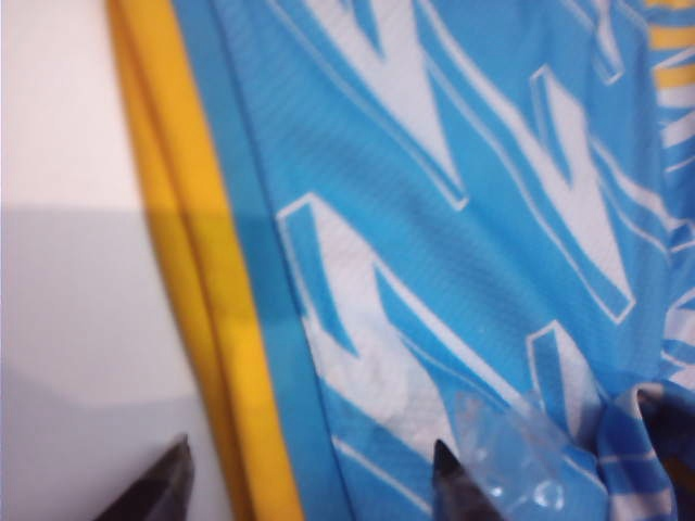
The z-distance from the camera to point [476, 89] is 0.17 m.
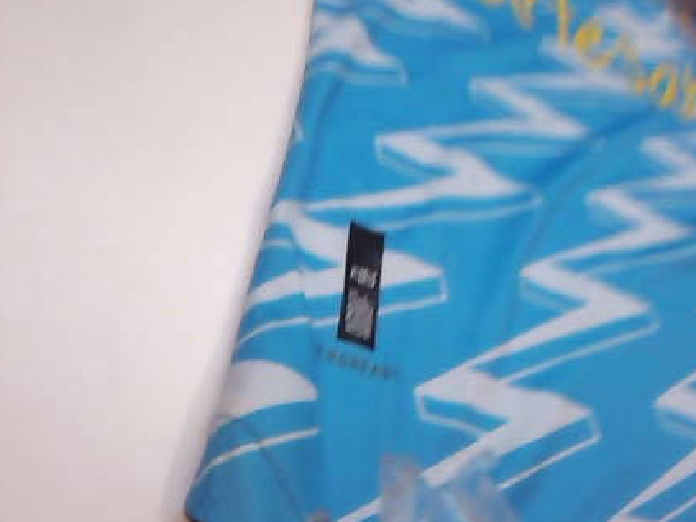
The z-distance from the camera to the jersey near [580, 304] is 0.35 m.
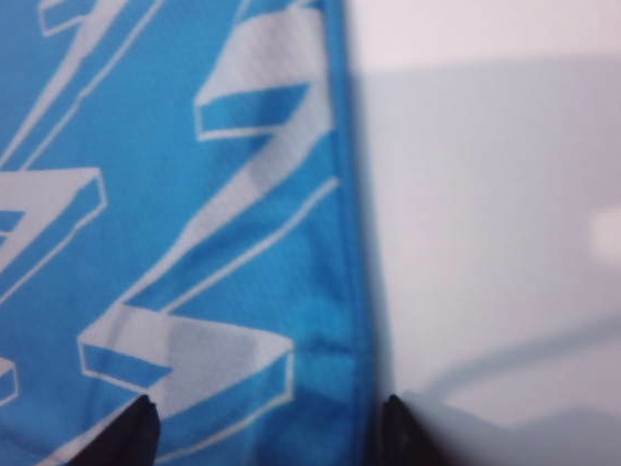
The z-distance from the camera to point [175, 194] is 0.14 m.
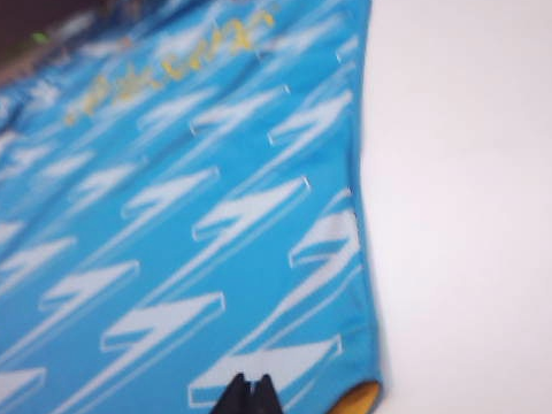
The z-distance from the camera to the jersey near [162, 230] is 0.39 m.
